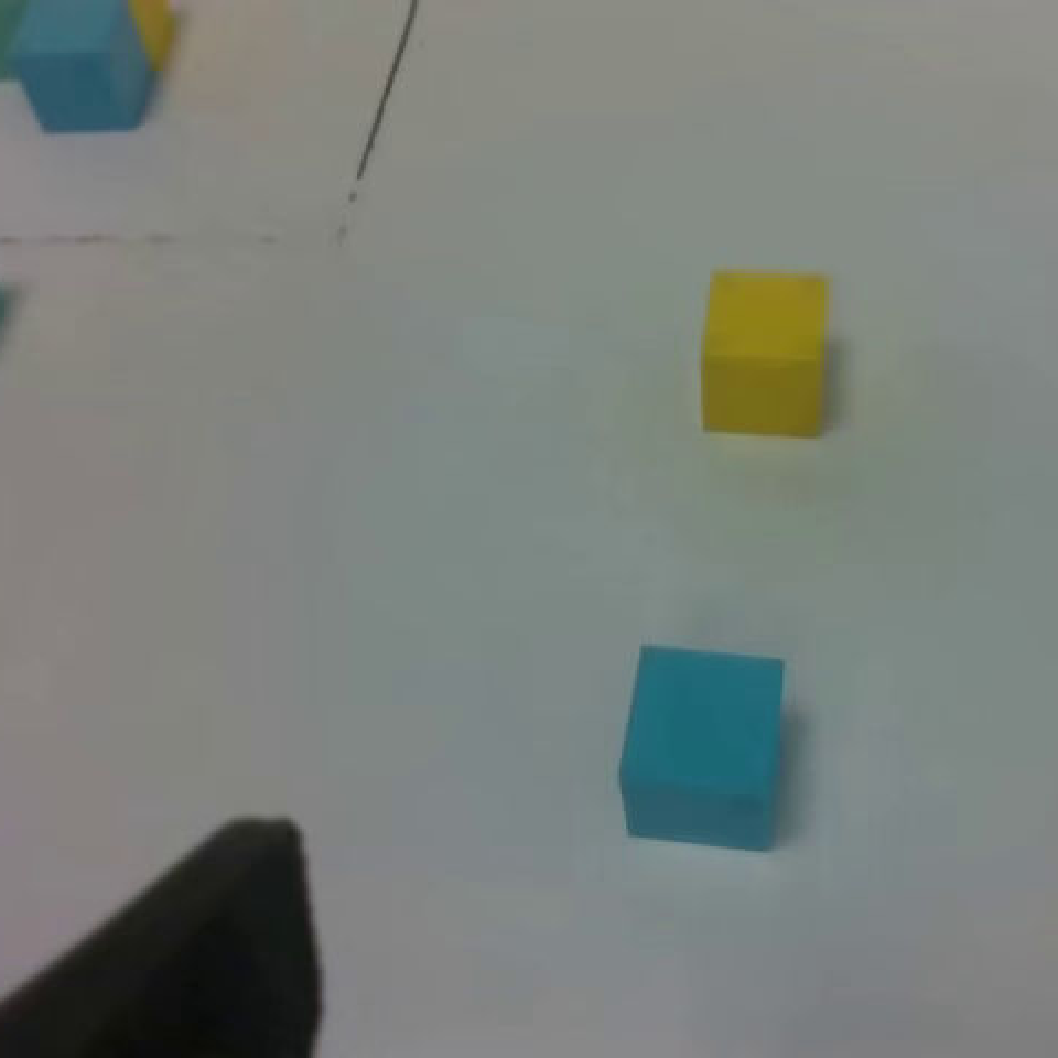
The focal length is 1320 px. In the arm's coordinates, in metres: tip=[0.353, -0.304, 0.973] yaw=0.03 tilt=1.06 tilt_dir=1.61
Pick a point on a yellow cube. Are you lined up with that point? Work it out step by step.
Yellow cube: pixel (765, 353)
Going straight down, the gripper lands: below the image
Offset right in the image ≈ 0.023 m
Offset up in the image ≈ 0.261 m
Image right, in the arm's axes = (cos(yaw), sin(yaw)) = (cos(0.03), sin(0.03)) = (1.000, 0.030)
Image up, in the arm's axes = (-sin(yaw), cos(yaw)) = (-0.030, 1.000)
Move = offset right · image right + offset up · image up = 0.023 · (1.000, 0.030) + 0.261 · (-0.030, 1.000) = (0.015, 0.262) m
New position = tip + move = (0.353, -0.304) + (0.015, 0.262) = (0.368, -0.042) m
Length of the move = √(0.015² + 0.262²) = 0.262 m
Lined up (within 0.02 m)? 0.262 ≥ 0.02, so no
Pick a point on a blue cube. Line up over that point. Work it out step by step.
Blue cube: pixel (704, 746)
Going straight down, the gripper lands: below the image
Offset right in the image ≈ 0.001 m
Offset up in the image ≈ 0.119 m
Image right, in the arm's axes = (cos(yaw), sin(yaw)) = (cos(0.03), sin(0.03)) = (1.000, 0.030)
Image up, in the arm's axes = (-sin(yaw), cos(yaw)) = (-0.030, 1.000)
Move = offset right · image right + offset up · image up = 0.001 · (1.000, 0.030) + 0.119 · (-0.030, 1.000) = (-0.003, 0.119) m
New position = tip + move = (0.353, -0.304) + (-0.003, 0.119) = (0.350, -0.185) m
Length of the move = √((-0.003)² + 0.119²) = 0.119 m
Already lined up (within 0.02 m)? 0.119 ≥ 0.02, so no
